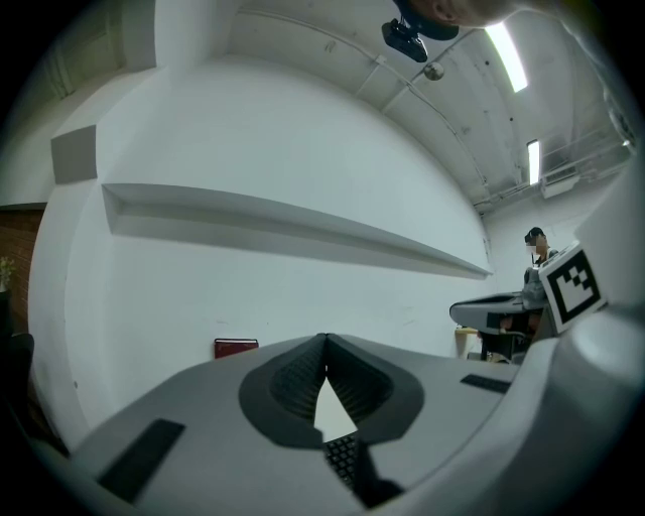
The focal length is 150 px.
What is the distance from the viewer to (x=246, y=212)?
553 millimetres

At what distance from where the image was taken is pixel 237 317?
49.9 centimetres

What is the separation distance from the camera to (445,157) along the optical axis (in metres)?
1.603

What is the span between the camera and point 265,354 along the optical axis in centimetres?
7.6

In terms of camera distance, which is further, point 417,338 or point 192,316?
point 417,338

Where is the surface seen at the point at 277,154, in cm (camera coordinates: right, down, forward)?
(-18.1, -41.3, 52.6)

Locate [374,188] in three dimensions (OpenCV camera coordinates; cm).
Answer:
(27.0, -36.4, 73.8)

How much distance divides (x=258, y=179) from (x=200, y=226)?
0.978 feet

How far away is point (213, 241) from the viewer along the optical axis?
1.676 feet

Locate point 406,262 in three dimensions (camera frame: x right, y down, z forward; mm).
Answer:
(584, 33, 983)

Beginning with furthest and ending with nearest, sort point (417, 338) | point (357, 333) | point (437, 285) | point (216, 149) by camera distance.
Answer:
point (437, 285) → point (417, 338) → point (357, 333) → point (216, 149)

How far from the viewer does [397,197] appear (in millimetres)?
826

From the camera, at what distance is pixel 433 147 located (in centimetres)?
151.5

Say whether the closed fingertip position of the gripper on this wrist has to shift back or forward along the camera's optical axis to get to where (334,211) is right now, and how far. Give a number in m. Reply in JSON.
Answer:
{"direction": "forward", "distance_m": 0.478}

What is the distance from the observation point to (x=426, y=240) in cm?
88.4

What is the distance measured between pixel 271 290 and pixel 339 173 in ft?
1.944

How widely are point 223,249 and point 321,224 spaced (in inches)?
16.67

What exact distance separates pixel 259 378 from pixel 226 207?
0.622 metres

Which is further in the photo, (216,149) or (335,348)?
(216,149)

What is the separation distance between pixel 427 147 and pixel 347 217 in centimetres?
207.6

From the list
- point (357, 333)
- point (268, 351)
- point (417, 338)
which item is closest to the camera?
point (268, 351)

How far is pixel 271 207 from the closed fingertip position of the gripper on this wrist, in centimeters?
52.1

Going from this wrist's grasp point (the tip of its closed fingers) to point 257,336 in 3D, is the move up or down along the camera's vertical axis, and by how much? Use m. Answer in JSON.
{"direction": "down", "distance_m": 0.245}

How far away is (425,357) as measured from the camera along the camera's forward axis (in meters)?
0.063

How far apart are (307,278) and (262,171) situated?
0.462 meters

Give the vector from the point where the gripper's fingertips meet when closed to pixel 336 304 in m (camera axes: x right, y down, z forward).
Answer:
(0.053, 0.166, 0.575)
